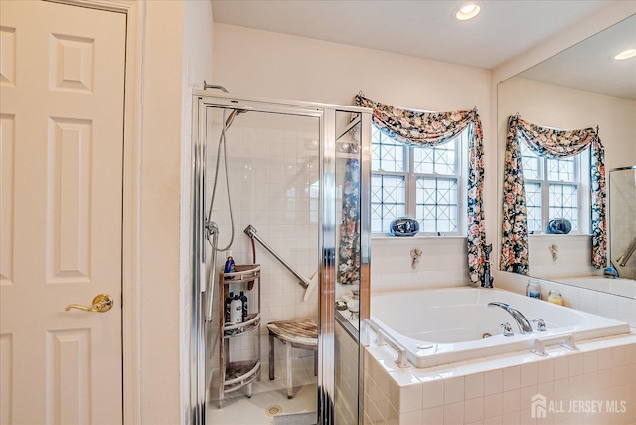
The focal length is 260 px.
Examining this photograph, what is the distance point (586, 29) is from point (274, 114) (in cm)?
243

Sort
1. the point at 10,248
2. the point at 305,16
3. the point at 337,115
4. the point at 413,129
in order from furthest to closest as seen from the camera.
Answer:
1. the point at 413,129
2. the point at 305,16
3. the point at 337,115
4. the point at 10,248

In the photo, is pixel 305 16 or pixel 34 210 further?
pixel 305 16

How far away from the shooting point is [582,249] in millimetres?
2088

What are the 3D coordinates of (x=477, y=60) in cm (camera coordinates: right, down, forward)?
(152, -145, 248)

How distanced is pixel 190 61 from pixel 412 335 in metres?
2.37

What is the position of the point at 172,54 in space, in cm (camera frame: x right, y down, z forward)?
(-56, -61, 100)

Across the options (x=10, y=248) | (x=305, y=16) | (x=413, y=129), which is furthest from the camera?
(x=413, y=129)

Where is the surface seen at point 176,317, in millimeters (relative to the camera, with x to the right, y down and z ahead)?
(-545, 402, 1003)

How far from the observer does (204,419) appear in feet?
4.53

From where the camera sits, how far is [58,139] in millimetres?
952

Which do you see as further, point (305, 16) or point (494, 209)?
point (494, 209)

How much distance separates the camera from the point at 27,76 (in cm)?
92

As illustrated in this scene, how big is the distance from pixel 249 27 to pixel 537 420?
3.03 metres

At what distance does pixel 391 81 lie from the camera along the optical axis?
7.76 feet

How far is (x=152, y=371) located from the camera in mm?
994

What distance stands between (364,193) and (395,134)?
1.05m

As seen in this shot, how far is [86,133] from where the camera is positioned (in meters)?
0.97

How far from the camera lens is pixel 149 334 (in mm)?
990

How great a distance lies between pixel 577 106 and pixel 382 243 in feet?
6.40

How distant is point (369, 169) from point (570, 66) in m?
2.07

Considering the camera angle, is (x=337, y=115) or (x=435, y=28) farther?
(x=435, y=28)

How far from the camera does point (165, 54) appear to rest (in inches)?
39.4
